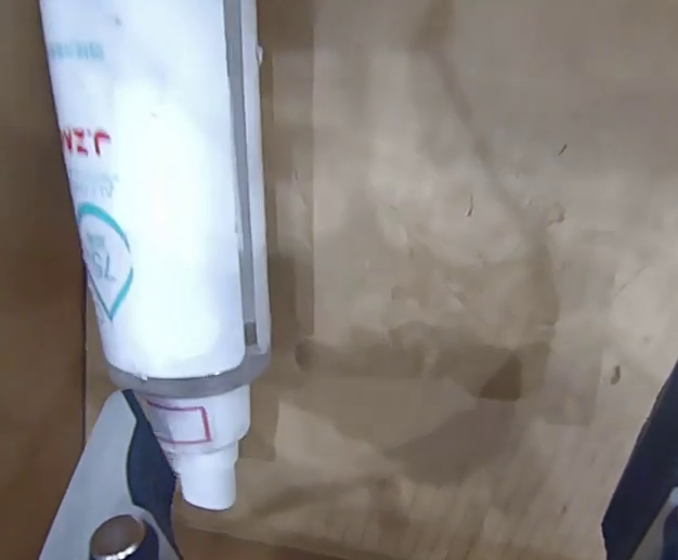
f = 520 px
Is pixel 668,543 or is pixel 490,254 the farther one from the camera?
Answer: Pixel 490,254.
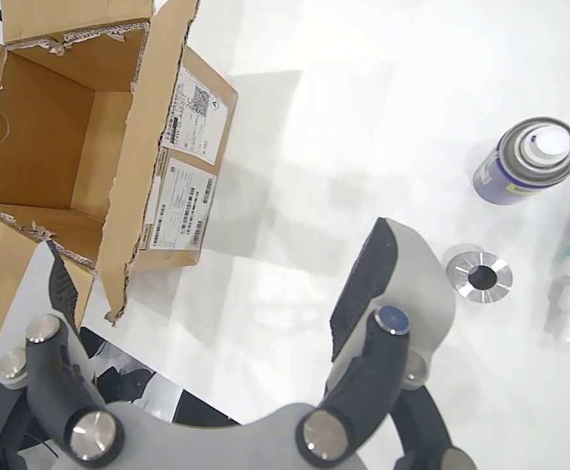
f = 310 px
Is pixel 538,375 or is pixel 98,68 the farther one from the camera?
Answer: Pixel 98,68.
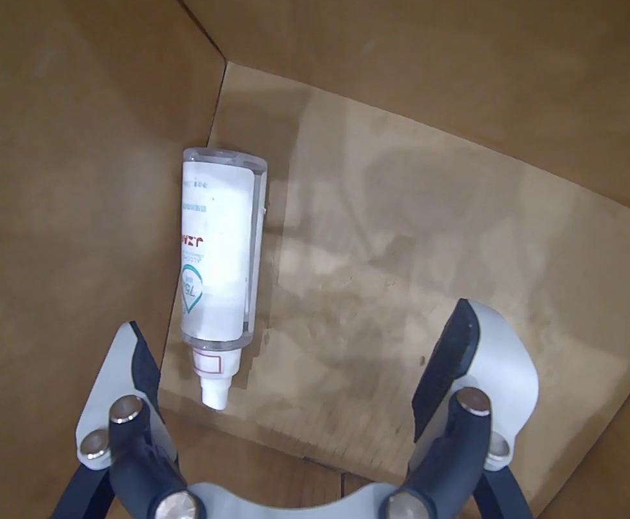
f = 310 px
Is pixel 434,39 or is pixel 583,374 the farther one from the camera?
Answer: Pixel 583,374.
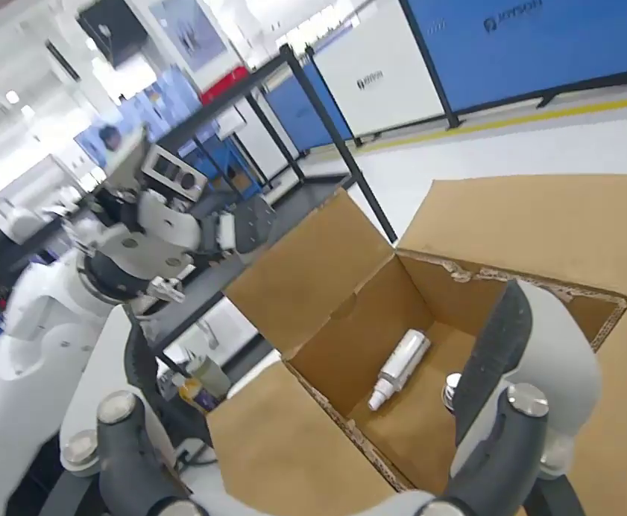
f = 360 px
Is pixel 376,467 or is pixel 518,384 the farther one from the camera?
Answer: Pixel 376,467.
